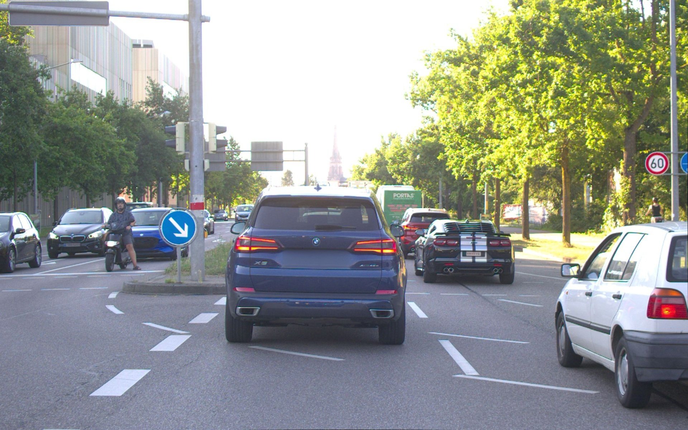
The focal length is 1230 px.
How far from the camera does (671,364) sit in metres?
8.42

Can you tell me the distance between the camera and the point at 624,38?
34.6 m

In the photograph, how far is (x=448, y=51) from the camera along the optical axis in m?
45.6

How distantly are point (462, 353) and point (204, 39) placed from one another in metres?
12.9

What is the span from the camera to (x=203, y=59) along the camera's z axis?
24.4m

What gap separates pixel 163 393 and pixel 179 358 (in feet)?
7.76

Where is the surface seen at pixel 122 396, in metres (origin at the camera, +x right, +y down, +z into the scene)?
(-1.77, 1.48, 9.88)

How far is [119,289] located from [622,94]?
19477 millimetres

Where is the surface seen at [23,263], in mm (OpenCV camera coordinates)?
(-7553, 1252, 29142)

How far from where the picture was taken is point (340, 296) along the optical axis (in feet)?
40.1

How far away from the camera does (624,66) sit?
1383 inches

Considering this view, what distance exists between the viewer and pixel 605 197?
7580 centimetres

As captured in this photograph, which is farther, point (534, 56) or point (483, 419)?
point (534, 56)

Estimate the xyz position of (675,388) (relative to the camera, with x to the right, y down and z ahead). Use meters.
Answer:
(2.30, 1.21, 8.45)

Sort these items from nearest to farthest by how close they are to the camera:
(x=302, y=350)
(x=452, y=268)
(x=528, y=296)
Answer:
1. (x=302, y=350)
2. (x=528, y=296)
3. (x=452, y=268)

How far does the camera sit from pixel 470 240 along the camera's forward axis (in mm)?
24612

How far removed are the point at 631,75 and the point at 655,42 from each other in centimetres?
144

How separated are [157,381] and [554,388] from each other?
3.44m

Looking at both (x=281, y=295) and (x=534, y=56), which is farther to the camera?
(x=534, y=56)

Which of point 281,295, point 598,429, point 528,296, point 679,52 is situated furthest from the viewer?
point 679,52

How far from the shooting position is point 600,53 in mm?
33811

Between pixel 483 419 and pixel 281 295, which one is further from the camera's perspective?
pixel 281 295

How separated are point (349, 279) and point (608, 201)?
64.8m
